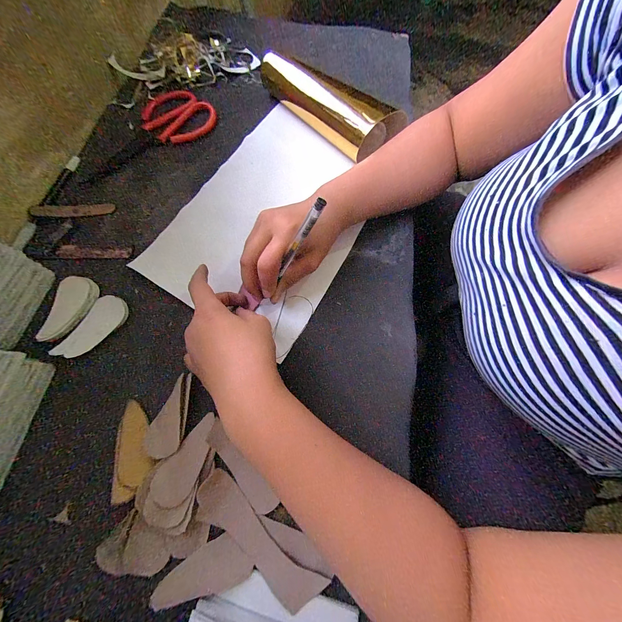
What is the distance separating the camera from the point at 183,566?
20.1 cm

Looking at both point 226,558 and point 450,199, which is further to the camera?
point 450,199

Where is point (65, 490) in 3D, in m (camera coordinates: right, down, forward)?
(-0.207, 0.151, 0.227)

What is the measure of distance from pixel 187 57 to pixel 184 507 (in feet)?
1.907

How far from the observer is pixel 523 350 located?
20.7 centimetres

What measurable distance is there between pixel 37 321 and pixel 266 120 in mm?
381

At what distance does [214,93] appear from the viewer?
0.415 m

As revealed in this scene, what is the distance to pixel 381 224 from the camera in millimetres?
323

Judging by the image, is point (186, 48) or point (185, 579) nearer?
point (185, 579)

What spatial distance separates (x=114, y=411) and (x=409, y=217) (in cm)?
37.3

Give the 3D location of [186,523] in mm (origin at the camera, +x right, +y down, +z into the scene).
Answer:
(-97, 166, 210)

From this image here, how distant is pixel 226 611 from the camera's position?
0.190 metres

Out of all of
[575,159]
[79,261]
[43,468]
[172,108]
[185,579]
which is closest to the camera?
[575,159]

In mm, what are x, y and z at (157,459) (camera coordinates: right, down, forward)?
(-130, 125, 227)

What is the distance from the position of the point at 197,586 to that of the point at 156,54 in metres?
0.638

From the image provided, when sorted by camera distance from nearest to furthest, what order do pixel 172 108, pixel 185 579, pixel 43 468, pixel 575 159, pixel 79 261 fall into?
pixel 575 159, pixel 185 579, pixel 43 468, pixel 79 261, pixel 172 108

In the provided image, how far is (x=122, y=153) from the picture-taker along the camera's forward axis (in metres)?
0.362

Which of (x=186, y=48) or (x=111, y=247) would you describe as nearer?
(x=111, y=247)

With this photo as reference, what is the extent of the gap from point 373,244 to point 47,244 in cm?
37.5

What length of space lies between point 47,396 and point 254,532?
23.0cm

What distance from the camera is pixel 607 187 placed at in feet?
0.563

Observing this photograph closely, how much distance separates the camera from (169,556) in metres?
0.205

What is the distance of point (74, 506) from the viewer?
0.220 meters
